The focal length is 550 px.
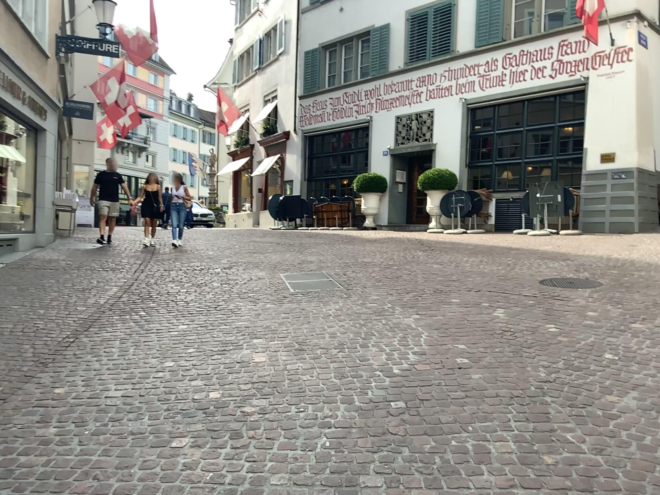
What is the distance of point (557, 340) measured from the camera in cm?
458

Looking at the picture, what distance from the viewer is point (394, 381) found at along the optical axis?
375 centimetres

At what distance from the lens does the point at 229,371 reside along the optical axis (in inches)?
158

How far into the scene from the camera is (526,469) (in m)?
2.63

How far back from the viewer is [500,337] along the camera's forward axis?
470 cm

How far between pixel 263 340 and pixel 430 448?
2.21m

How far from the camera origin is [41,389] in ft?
12.2

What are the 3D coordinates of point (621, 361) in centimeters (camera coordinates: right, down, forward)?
(219, 84, 406)

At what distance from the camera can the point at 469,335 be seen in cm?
479

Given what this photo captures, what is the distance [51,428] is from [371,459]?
1843mm

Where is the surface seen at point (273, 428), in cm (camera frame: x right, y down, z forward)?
(-29, 101, 309)

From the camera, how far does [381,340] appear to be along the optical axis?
4695 millimetres

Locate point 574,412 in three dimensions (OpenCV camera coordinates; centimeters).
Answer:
(146, 96, 321)

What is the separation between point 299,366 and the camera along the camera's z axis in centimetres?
408

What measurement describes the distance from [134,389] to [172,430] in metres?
0.76

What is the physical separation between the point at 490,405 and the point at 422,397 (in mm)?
407

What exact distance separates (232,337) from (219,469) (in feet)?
7.28
